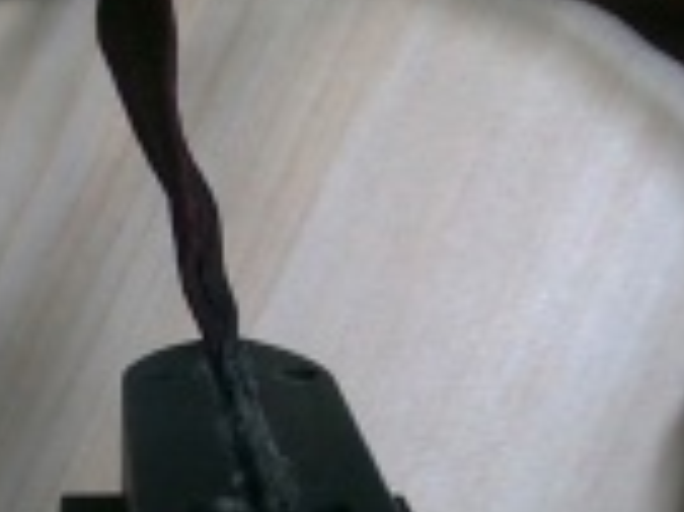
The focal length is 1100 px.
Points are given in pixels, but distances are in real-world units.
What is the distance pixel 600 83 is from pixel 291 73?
0.044 m

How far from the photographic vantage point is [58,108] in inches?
5.50

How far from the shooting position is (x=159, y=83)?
5.53 inches

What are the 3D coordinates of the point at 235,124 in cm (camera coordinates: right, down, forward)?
(-1.4, -1.7, 14.7)

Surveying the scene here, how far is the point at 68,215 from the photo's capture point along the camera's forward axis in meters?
0.137

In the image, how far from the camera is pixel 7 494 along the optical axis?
127mm

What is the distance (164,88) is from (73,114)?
0.040ft

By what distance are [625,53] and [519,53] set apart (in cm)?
1.6

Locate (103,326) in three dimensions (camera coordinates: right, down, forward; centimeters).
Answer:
(-3.0, 0.9, 13.5)

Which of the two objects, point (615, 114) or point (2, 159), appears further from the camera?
point (615, 114)

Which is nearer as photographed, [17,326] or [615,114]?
[17,326]

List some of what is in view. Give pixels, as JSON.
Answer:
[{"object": "thin dark strap", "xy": [215, 266]}]

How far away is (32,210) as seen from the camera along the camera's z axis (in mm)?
136

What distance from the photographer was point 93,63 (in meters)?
0.142

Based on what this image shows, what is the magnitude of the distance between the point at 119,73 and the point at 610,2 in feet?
0.223

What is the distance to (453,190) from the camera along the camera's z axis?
0.154 m

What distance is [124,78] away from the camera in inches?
5.53
